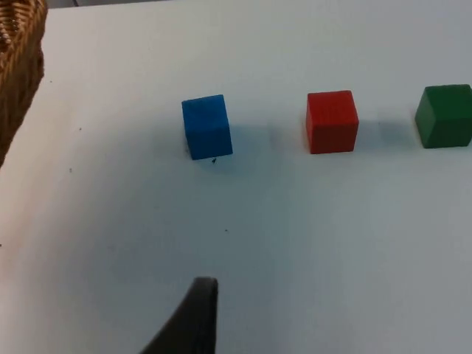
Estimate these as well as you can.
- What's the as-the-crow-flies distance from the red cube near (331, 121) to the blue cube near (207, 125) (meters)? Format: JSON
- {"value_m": 0.132}
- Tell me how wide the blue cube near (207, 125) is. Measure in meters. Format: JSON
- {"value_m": 0.048}
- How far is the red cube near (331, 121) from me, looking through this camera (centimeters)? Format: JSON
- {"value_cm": 47.4}
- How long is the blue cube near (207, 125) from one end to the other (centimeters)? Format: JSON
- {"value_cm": 6.8}
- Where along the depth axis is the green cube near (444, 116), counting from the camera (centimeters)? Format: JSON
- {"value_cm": 46.4}
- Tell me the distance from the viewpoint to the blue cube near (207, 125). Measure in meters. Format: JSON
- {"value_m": 0.487}
